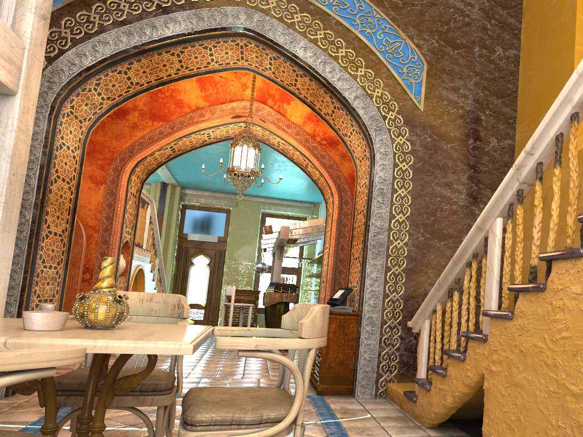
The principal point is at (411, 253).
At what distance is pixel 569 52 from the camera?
591 centimetres

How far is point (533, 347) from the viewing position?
3.07 m

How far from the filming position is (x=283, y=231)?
986 centimetres

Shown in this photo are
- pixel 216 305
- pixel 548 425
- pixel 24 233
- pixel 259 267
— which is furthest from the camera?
pixel 216 305

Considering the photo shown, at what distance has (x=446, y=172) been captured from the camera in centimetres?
661

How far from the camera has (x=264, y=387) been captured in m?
2.79

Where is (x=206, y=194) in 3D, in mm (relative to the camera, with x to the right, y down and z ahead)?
(-6636, -1932, 15890)

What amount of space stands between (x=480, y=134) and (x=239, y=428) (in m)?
5.48

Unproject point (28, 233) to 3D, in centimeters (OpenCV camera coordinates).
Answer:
(-395, -21, 503)

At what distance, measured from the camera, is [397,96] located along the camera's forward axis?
255 inches

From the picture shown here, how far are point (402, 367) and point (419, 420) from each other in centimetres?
137

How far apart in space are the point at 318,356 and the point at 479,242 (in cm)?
336

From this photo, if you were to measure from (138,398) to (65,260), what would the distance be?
432 centimetres

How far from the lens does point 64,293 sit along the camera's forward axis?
6.12 metres

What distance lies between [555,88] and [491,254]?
3.27m

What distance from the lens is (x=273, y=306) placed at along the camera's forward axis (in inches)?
405

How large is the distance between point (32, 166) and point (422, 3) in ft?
16.7

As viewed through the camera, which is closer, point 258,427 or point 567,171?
point 258,427

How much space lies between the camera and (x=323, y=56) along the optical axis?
6.10 metres

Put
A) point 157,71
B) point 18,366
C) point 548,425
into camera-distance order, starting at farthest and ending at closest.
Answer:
point 157,71 > point 548,425 > point 18,366

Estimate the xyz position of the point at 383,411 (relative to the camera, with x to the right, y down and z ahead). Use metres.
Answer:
(-0.24, 1.74, 5.34)

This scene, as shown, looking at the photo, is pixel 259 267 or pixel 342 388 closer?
pixel 342 388

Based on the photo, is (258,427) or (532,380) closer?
(258,427)
